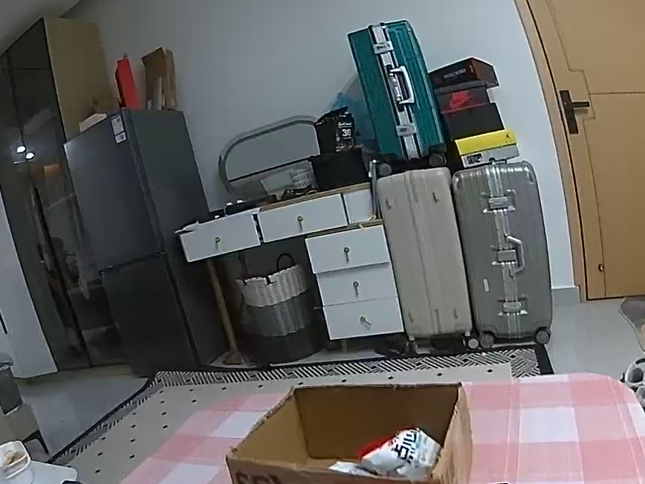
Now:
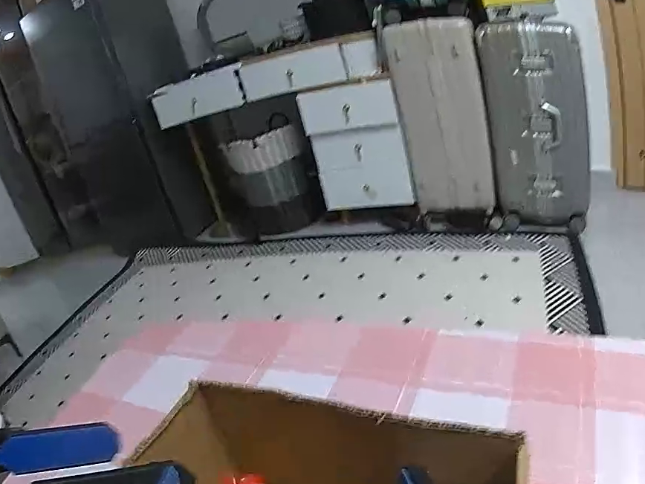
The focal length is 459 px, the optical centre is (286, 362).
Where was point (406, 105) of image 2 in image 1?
[396, 246]
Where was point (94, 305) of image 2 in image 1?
[118, 415]
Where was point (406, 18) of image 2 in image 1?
[396, 170]
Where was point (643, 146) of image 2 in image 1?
[600, 260]
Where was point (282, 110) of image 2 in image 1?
[289, 251]
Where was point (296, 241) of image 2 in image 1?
[302, 367]
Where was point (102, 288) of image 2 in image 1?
[124, 402]
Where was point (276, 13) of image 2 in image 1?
[287, 163]
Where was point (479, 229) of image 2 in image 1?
[459, 350]
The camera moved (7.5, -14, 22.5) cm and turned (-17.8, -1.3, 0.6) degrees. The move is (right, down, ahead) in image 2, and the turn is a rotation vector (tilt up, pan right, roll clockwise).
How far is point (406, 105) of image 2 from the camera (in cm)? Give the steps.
Match in image 1: (396, 246)
Lens distortion: too large to triangulate
Depth: about 131.6 cm
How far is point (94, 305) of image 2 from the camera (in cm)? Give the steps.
Match in image 1: (118, 415)
Lens distortion: too large to triangulate
Depth: about 186.3 cm
